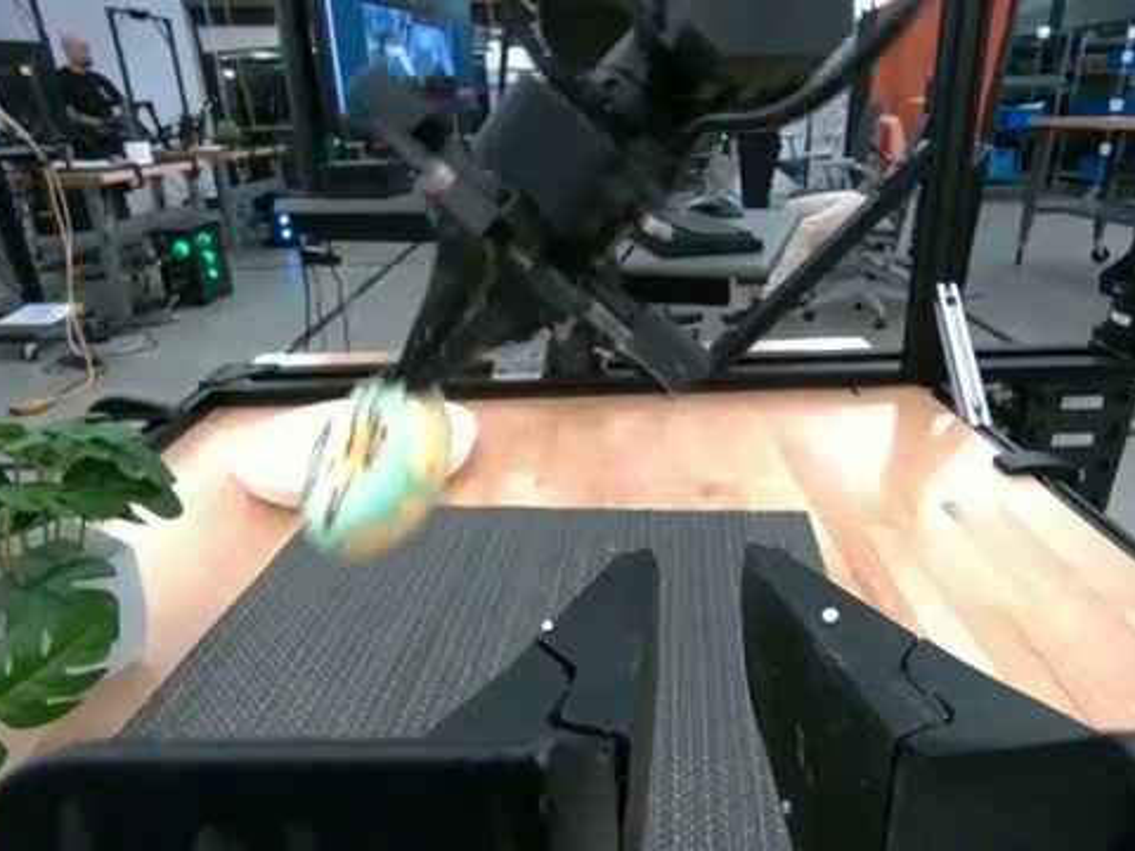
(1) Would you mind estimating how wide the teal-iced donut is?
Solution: 58 millimeters
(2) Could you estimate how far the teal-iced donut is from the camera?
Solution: 304 millimeters
